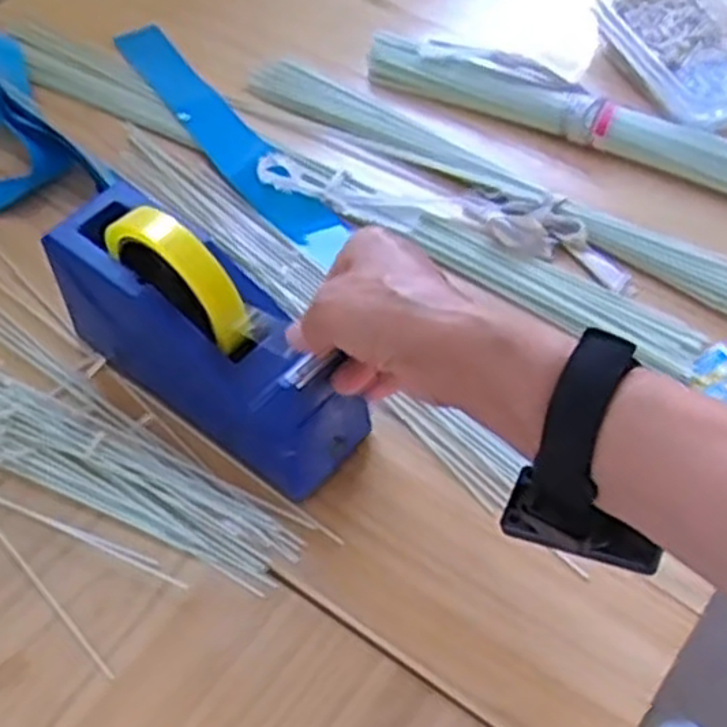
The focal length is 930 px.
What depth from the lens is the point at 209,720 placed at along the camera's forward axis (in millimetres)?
486

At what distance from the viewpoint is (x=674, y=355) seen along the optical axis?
1.960 feet

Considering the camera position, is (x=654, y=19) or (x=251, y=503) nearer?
(x=251, y=503)

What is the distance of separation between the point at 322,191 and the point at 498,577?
32.4cm

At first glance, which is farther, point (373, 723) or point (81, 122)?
point (81, 122)

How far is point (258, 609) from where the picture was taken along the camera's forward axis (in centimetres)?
51.6

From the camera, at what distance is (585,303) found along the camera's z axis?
0.631 m

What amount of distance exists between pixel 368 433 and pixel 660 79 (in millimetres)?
371

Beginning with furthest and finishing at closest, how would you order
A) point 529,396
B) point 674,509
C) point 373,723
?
point 373,723 → point 529,396 → point 674,509

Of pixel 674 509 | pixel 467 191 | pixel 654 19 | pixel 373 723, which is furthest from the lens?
pixel 654 19

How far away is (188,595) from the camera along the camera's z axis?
52.2 cm

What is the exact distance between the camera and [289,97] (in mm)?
780

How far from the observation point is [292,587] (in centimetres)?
52.1

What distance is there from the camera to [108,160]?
0.743 m

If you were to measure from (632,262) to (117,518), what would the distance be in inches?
15.22

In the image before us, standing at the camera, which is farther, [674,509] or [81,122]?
[81,122]

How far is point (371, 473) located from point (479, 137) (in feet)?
1.020

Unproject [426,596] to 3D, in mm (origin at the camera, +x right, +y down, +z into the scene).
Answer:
(35, 131, 512)

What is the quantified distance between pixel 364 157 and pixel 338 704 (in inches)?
16.69

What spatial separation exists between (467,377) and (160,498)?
0.805 ft

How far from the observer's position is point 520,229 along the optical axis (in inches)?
26.01

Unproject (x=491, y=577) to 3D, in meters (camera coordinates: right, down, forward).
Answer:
(0.073, 0.122, 0.517)

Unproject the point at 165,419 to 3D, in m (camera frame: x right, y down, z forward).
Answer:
(-0.124, 0.036, 0.587)
